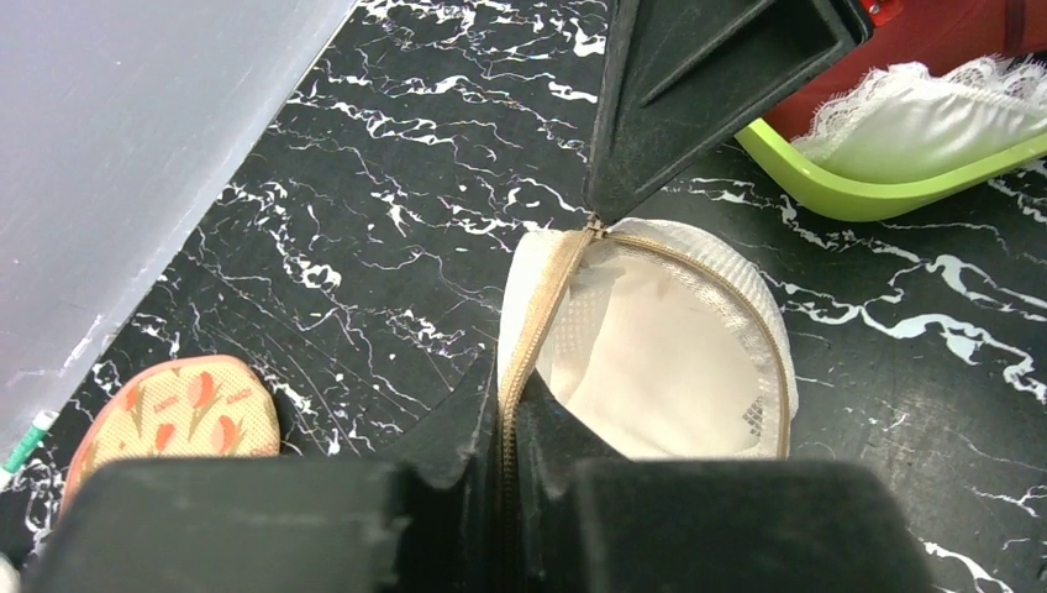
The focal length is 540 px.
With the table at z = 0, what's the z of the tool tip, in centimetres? 22.6 cm.
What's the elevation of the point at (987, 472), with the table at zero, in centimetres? 0.0 cm.
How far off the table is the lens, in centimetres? 36.5 cm.
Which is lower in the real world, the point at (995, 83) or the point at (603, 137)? The point at (995, 83).
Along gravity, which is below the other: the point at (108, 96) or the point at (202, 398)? The point at (202, 398).
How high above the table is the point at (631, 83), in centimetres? 23.7 cm.
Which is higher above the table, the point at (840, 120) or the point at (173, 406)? The point at (840, 120).
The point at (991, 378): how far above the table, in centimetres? 0.0 cm.
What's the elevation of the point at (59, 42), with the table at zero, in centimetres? 16.4 cm.
